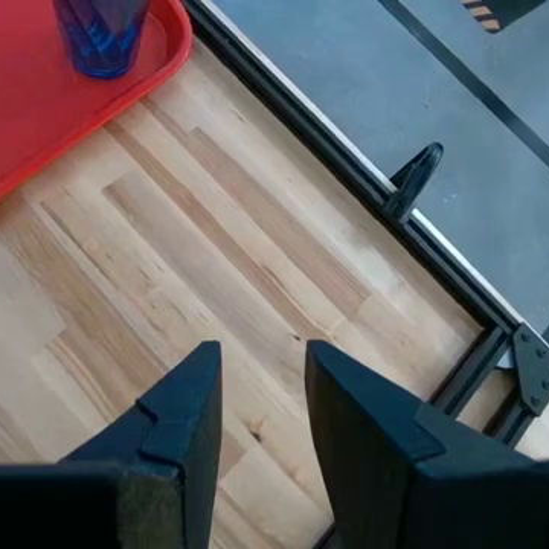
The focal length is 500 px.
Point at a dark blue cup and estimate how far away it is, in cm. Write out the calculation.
Location: (99, 23)
Endpoints: (64, 38), (138, 38)
Size in the image = 138 - 64 = 74 px
True size ≈ 6.2 cm
Distance = focal length · true size / size in the image = 500 · 6.2 / 74 = 41.9 cm
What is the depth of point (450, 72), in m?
1.73
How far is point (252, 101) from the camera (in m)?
0.49
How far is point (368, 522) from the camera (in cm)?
7.3
